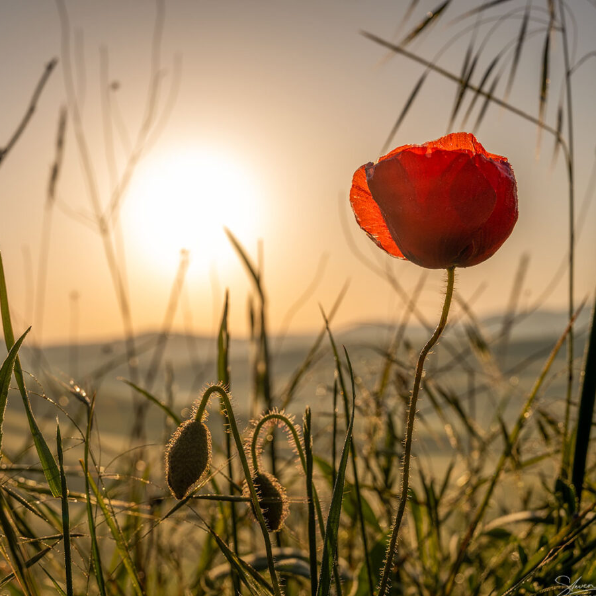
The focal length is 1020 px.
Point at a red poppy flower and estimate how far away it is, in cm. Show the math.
Position in the image: (437, 202)
Opposite edges: (350, 202), (515, 202)
Size in pixels = 515 − 350 = 165 px
Physical size ≈ 4.7 cm
Distance from the camera = focal length × physical size ÷ size in pixels = 1020 × 4.7 ÷ 165 = 29.1 cm
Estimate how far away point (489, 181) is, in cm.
28.7
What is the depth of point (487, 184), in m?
0.286
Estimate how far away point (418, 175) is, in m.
0.289
